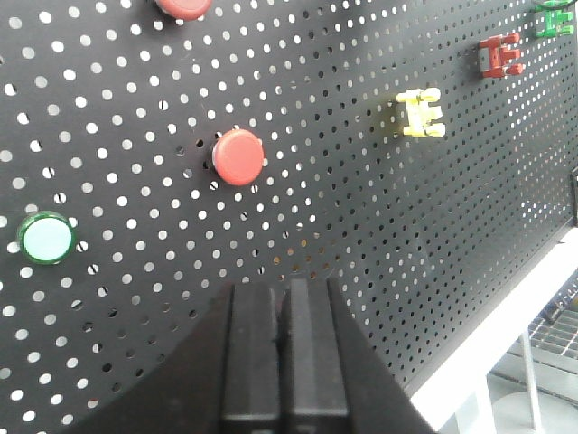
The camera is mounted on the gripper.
how far is the red button from the camera along each axis (x right, y down, z forward)? give three numbers in cm.
=> (-2.8, -3.0, 30.2)
where is the green switch relative to the camera? answer as x, y, z in cm, using x right, y down, z forward.
=> (-13.0, 2.3, 25.3)
